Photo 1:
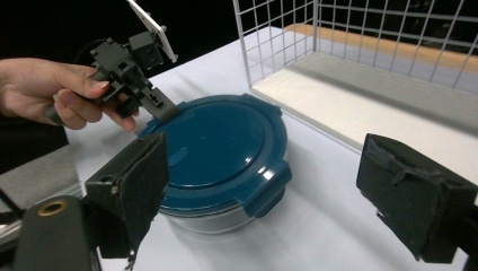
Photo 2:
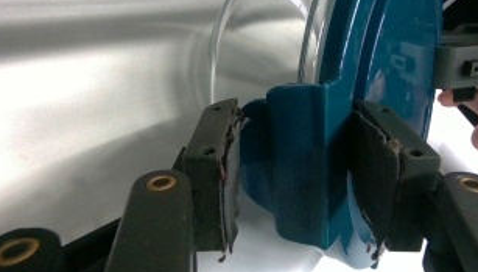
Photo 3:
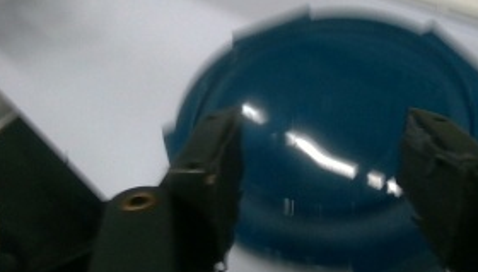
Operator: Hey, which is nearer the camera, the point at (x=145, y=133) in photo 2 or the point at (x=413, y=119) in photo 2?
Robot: point at (x=145, y=133) in photo 2
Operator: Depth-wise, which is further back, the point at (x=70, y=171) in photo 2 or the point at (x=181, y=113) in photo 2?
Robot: point at (x=181, y=113) in photo 2
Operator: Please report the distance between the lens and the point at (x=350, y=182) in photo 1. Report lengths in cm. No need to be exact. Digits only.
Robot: 24
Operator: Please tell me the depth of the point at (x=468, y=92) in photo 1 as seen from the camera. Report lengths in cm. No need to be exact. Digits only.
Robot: 29
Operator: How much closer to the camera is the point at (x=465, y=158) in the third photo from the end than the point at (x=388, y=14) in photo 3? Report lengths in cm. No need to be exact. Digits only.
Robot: 7
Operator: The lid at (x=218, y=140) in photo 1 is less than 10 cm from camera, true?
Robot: no
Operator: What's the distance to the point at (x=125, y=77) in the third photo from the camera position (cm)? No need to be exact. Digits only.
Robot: 32
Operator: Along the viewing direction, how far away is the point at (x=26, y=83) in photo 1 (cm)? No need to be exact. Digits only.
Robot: 27
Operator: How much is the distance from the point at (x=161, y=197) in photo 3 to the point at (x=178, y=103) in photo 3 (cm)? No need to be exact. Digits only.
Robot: 22
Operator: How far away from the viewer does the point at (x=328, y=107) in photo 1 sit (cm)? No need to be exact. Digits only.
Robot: 31
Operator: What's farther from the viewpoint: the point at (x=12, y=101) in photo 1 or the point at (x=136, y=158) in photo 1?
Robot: point at (x=12, y=101) in photo 1
